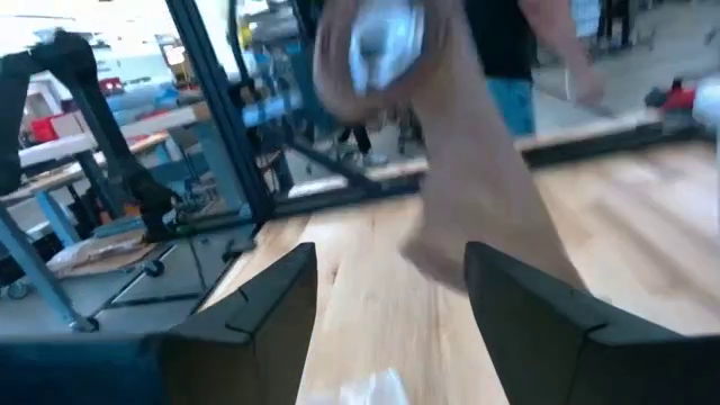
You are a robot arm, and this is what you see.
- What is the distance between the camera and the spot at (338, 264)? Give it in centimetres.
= 50.1
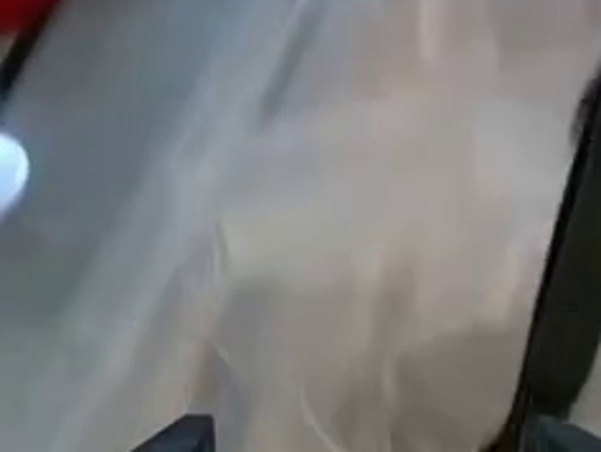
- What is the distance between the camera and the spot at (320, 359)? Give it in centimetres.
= 35.9
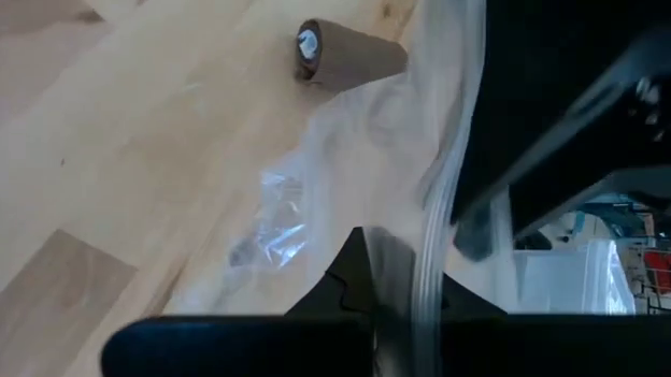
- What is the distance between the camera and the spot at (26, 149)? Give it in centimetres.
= 16.2
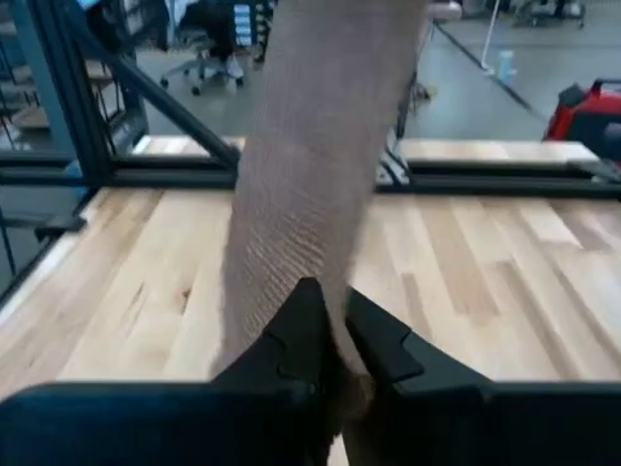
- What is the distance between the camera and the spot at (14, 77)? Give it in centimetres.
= 161.8
